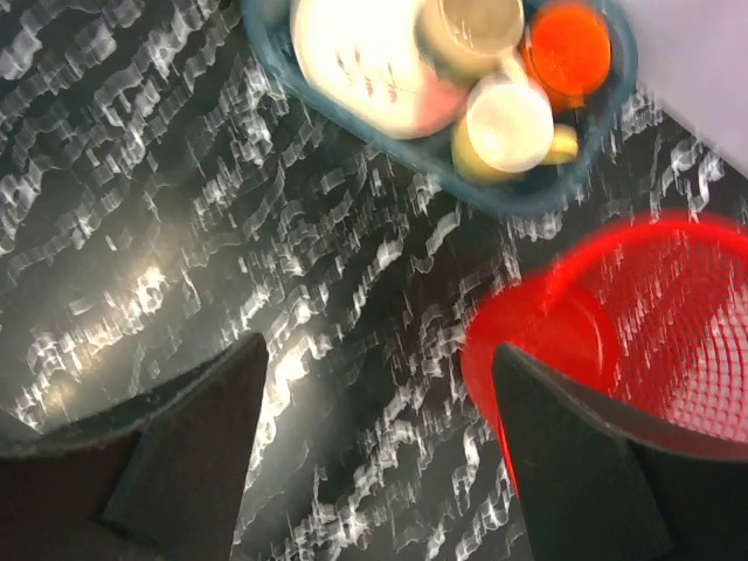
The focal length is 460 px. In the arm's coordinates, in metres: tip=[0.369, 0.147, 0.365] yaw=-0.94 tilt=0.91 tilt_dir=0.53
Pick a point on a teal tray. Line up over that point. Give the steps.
Teal tray: at (544, 189)
Going straight down, the gripper lands at: (336, 316)
Gap right in the picture ≈ 0.209 m
Gap up in the picture ≈ 0.128 m
Picture right, in the arm's axes = (cos(yaw), sin(yaw)) = (cos(-0.94), sin(-0.94)) = (0.590, -0.808)
Picture up, in the arm's axes = (-sin(yaw), cos(yaw)) = (0.808, 0.590)
Move = gap right * picture right + gap up * picture up = 0.209 * (0.590, -0.808) + 0.128 * (0.808, 0.590) = (0.227, -0.093) m
Goal = tip + move = (0.369, 0.147) + (0.227, -0.093) = (0.596, 0.054) m
Distance to move = sqrt(0.227^2 + (-0.093)^2) = 0.245 m
Already lined up (within 0.02 m)? 0.245 >= 0.02, so no
